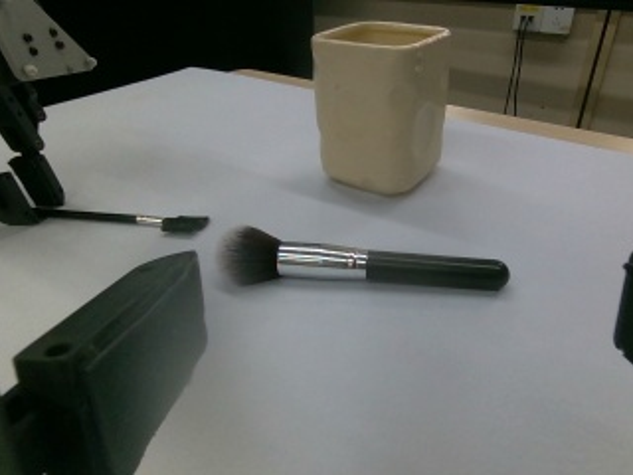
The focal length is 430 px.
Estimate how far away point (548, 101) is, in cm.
143.0
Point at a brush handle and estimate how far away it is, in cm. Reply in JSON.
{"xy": [396, 268], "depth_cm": 23.8}
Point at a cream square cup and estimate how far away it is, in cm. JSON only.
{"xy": [378, 58], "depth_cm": 26.7}
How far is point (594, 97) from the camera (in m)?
1.359
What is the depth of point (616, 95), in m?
1.327
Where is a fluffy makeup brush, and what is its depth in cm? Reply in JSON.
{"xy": [260, 258], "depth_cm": 24.0}
